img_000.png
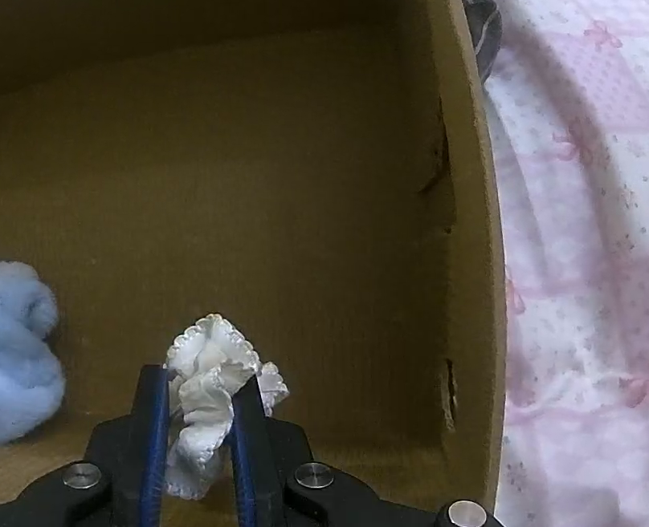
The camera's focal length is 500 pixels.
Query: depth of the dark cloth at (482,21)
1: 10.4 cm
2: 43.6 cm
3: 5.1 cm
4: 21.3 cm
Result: 4: 21.3 cm
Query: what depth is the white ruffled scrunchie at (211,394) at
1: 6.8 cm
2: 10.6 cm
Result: 2: 10.6 cm
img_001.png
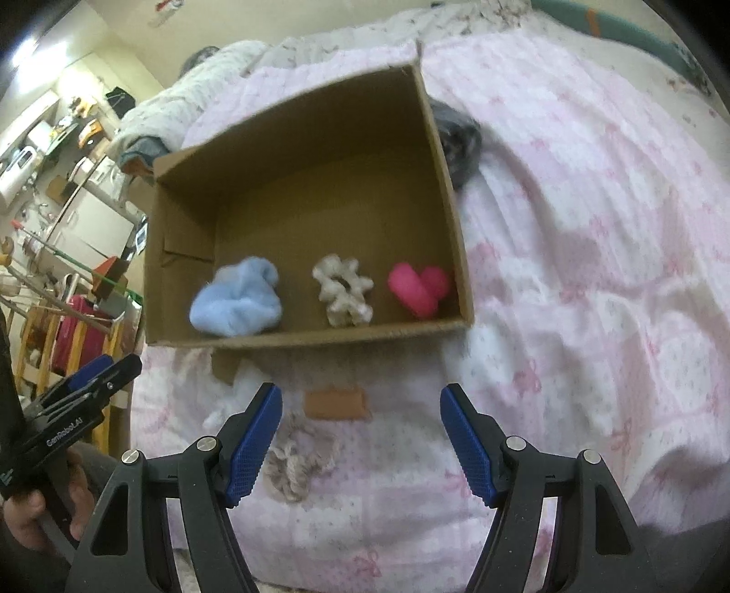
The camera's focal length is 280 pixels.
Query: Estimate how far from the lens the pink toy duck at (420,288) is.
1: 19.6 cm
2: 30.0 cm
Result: 1: 19.6 cm
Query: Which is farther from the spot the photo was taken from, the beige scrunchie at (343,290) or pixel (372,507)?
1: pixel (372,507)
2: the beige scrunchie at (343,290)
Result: 2: the beige scrunchie at (343,290)
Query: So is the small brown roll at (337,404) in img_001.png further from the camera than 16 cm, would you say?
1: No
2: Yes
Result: 2: Yes
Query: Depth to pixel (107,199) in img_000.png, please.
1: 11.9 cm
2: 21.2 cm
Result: 2: 21.2 cm
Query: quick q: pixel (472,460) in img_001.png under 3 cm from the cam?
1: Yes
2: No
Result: 2: No
